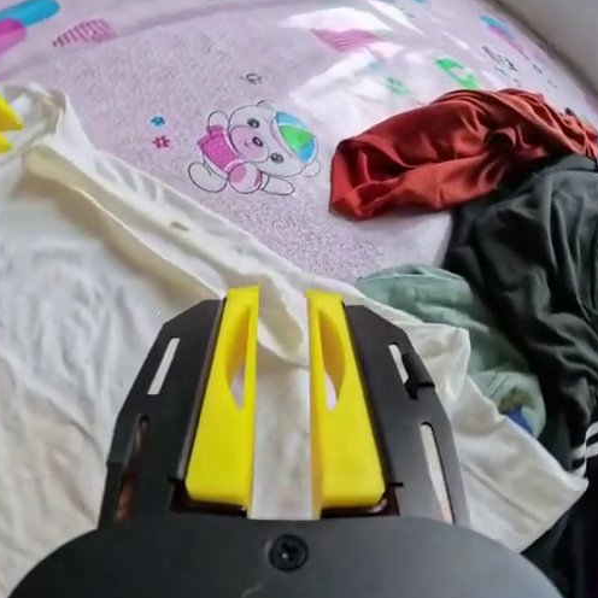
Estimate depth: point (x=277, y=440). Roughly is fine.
Maybe 22 cm.
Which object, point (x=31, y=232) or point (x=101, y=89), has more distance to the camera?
Point (x=101, y=89).
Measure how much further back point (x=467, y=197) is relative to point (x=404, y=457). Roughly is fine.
29 cm, approximately.
